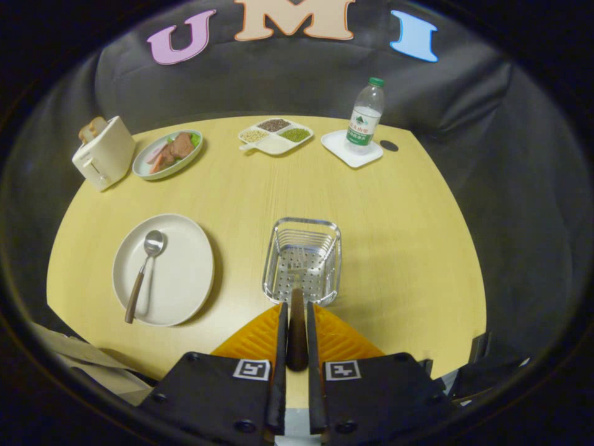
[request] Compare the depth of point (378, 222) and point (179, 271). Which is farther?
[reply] point (378, 222)
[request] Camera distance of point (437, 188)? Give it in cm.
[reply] 42.7 cm
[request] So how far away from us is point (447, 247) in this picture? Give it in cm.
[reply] 33.3 cm
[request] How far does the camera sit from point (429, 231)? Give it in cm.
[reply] 35.2 cm
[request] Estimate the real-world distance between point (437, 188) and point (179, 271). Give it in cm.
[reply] 60.8 cm
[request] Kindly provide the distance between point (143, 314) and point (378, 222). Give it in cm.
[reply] 46.4 cm
